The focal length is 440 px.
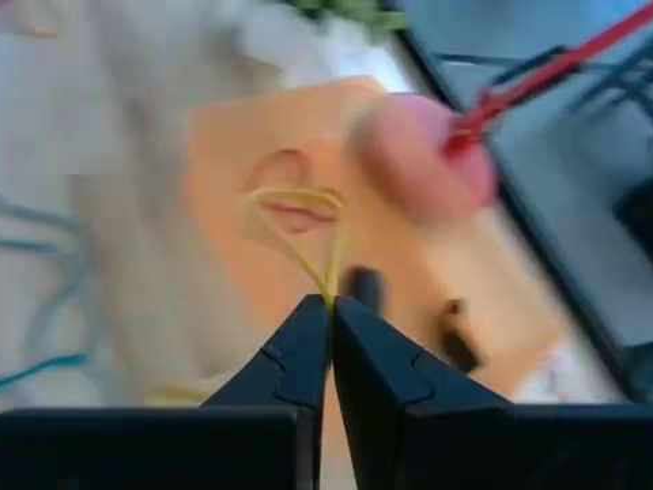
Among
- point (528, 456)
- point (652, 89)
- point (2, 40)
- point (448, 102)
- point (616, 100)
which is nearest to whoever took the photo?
point (528, 456)

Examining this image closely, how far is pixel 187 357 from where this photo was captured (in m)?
0.263

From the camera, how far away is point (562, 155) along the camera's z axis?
250.2 cm

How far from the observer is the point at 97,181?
0.943 ft

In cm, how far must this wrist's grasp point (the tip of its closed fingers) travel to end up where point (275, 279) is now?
21.1

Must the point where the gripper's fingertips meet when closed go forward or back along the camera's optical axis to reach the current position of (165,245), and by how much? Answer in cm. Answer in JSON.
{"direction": "forward", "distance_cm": 18.0}

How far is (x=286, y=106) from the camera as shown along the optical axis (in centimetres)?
33.0

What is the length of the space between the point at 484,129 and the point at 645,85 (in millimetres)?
2905

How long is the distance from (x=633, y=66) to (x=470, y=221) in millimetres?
2951

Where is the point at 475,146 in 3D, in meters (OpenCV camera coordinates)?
(0.151, -0.101, 0.464)

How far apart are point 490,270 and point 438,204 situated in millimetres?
67

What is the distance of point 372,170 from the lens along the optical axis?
1.335ft

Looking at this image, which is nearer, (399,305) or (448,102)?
(399,305)

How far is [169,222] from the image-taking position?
0.980 ft

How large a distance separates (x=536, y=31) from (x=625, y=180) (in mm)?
1159

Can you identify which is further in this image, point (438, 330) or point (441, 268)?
point (441, 268)

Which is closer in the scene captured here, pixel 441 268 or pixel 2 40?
pixel 2 40

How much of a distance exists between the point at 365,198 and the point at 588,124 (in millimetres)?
2979

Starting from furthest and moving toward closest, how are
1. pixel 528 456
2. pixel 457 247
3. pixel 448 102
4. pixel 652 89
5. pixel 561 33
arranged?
pixel 561 33, pixel 652 89, pixel 448 102, pixel 457 247, pixel 528 456

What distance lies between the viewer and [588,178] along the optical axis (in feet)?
8.227

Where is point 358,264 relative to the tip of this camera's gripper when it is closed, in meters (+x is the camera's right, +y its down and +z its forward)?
(0.022, -0.002, 0.248)

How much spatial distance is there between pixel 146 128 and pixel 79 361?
6.96 inches

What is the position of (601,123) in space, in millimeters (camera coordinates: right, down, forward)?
(1739, -772, 2922)

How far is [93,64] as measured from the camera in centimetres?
32.9

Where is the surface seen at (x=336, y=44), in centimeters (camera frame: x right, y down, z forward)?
(1.1, -22.3, 49.2)

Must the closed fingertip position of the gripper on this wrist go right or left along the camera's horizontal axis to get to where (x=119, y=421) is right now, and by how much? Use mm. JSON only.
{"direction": "left", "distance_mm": 19}

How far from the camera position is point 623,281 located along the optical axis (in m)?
2.174
